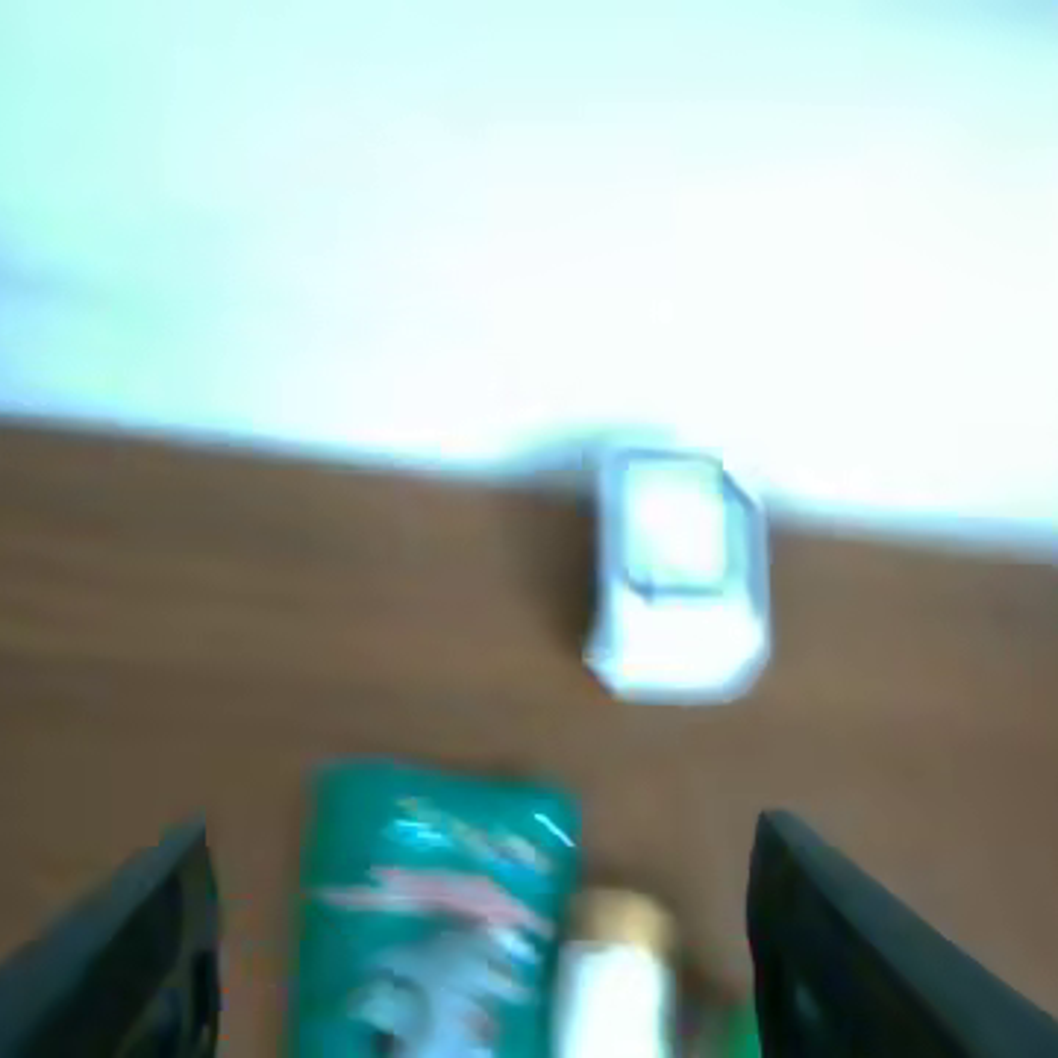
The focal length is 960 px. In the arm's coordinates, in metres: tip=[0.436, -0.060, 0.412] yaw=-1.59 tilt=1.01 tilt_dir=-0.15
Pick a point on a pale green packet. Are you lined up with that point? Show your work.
Pale green packet: pixel (439, 850)
Going straight down, the gripper lands at: (303, 1049)
Error right in the picture ≈ 0.060 m
Error up in the picture ≈ 0.092 m
Picture right, in the arm's axes = (cos(yaw), sin(yaw)) = (cos(-1.59), sin(-1.59)) = (-0.019, -1.000)
Picture up, in the arm's axes = (-sin(yaw), cos(yaw)) = (1.000, -0.019)
Move = error right * picture right + error up * picture up = 0.060 * (-0.019, -1.000) + 0.092 * (1.000, -0.019) = (0.091, -0.062) m
New position = tip + move = (0.436, -0.060) + (0.091, -0.062) = (0.527, -0.122) m
Length of the move = sqrt(0.091^2 + (-0.062)^2) = 0.110 m
Lined up (within 0.02 m)? 0.110 >= 0.02, so no
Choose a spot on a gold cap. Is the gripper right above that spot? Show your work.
Gold cap: pixel (621, 915)
Going straight down, the gripper lands at: (303, 1049)
Error right in the picture ≈ 0.151 m
Error up in the picture ≈ 0.061 m
Picture right, in the arm's axes = (cos(yaw), sin(yaw)) = (cos(-1.59), sin(-1.59)) = (-0.019, -1.000)
Picture up, in the arm's axes = (-sin(yaw), cos(yaw)) = (1.000, -0.019)
Move = error right * picture right + error up * picture up = 0.151 * (-0.019, -1.000) + 0.061 * (1.000, -0.019) = (0.058, -0.152) m
New position = tip + move = (0.436, -0.060) + (0.058, -0.152) = (0.494, -0.212) m
Length of the move = sqrt(0.058^2 + (-0.152)^2) = 0.163 m
Lined up (within 0.02 m)? 0.163 >= 0.02, so no
